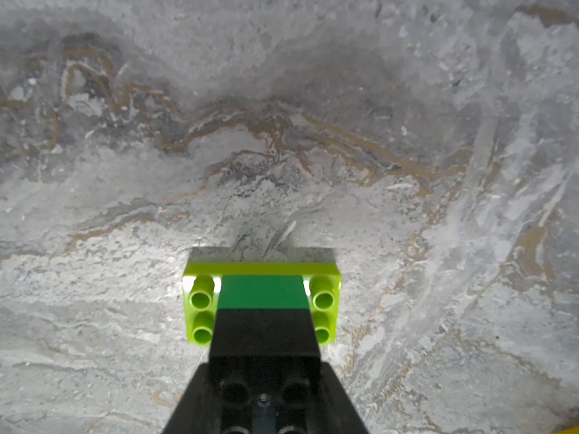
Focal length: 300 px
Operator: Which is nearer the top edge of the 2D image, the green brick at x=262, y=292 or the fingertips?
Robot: the green brick at x=262, y=292
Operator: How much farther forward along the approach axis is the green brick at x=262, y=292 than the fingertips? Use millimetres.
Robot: 23
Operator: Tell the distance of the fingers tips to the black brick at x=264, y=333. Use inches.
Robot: 0.6
